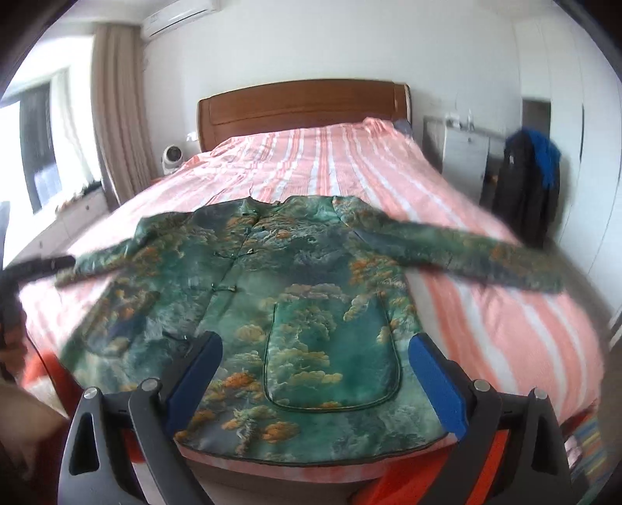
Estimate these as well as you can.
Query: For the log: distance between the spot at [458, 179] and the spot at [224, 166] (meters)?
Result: 1.78 m
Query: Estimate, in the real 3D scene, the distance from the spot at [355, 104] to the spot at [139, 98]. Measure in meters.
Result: 2.29 m
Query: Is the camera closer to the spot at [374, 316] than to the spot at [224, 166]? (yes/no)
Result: yes
